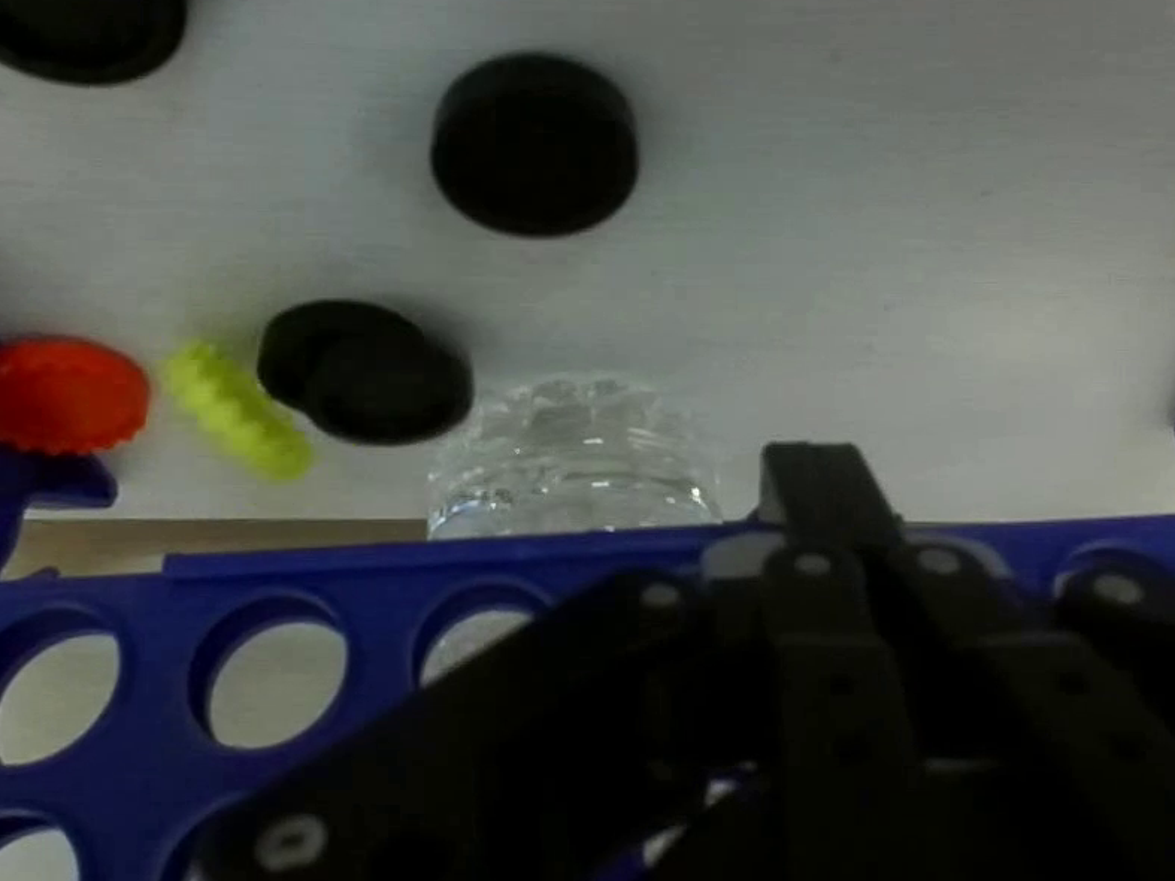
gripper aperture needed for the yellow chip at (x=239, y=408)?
My estimate is 1.5 cm.
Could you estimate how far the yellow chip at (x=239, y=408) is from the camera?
Around 21.9 cm.
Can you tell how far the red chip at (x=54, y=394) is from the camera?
I'd estimate 20.7 cm.
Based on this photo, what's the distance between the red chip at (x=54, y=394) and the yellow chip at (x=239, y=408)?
Roughly 3.3 cm in a straight line.
